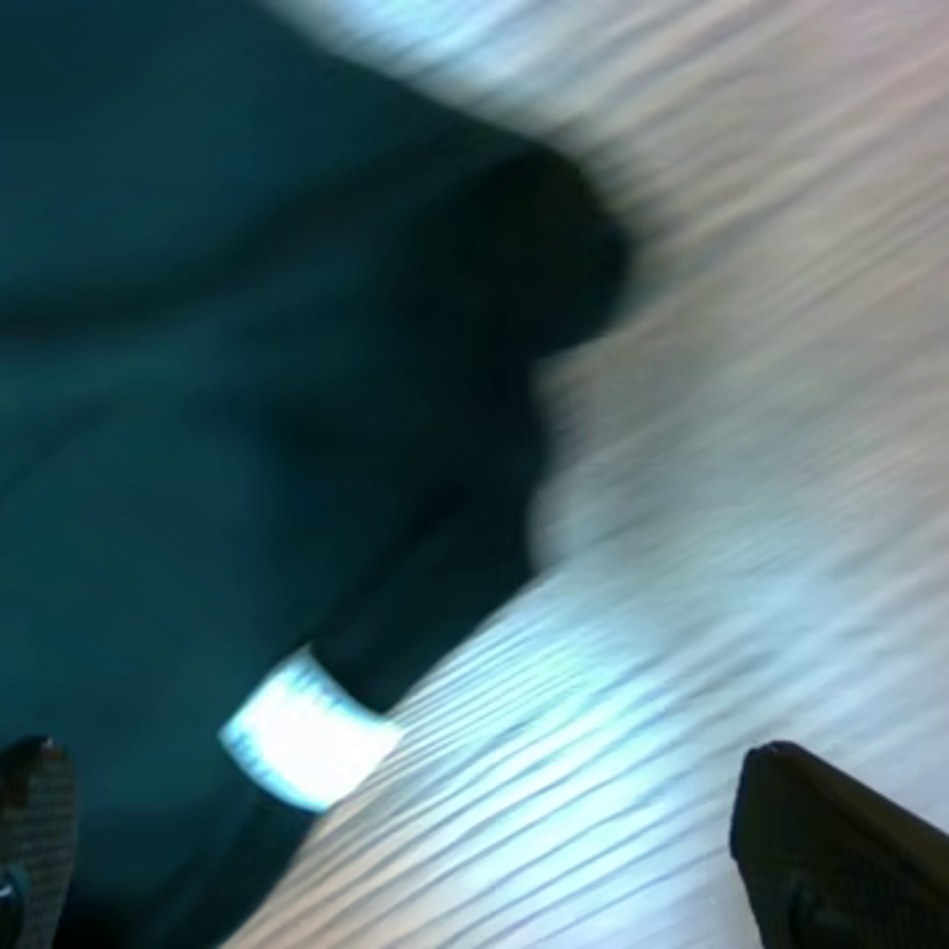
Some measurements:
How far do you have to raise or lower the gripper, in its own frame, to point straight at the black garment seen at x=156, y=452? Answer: down by 2.0 cm
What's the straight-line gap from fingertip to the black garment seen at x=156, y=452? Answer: 15.7 cm
